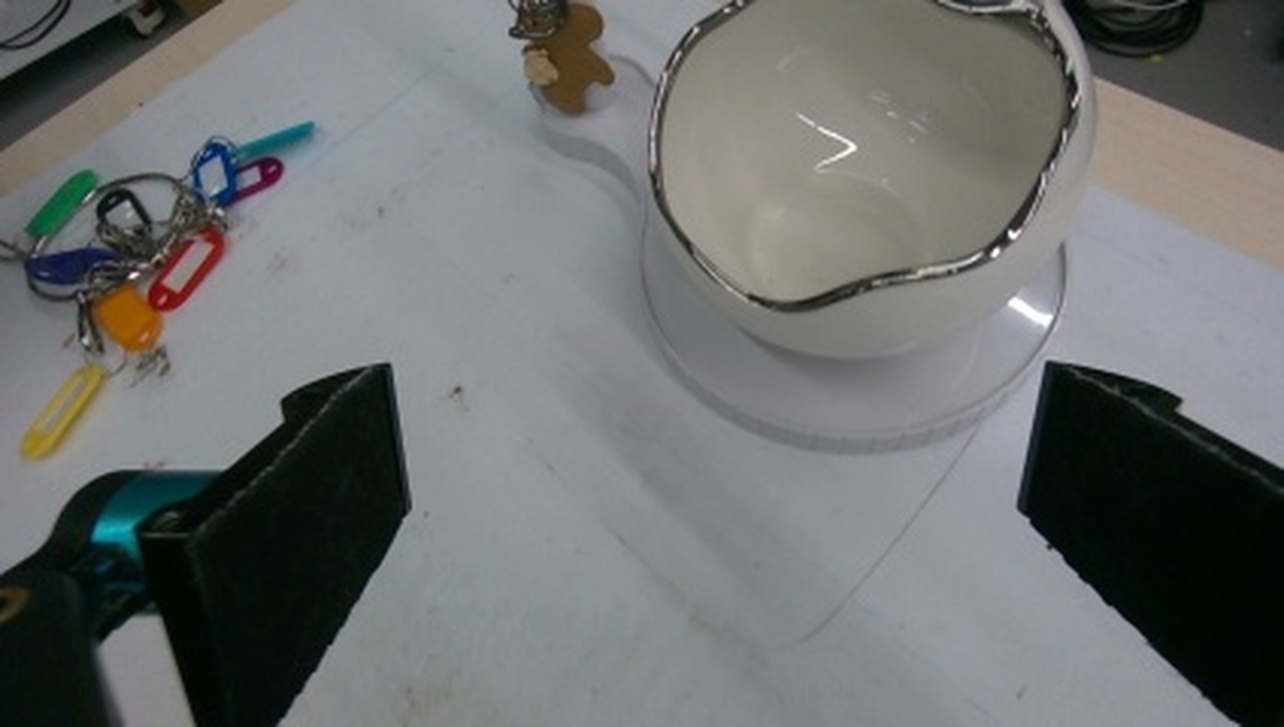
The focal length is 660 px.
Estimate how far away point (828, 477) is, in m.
0.239
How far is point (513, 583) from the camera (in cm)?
23.9
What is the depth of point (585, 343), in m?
0.278
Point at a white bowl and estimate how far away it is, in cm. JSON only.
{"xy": [876, 125], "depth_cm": 25.2}
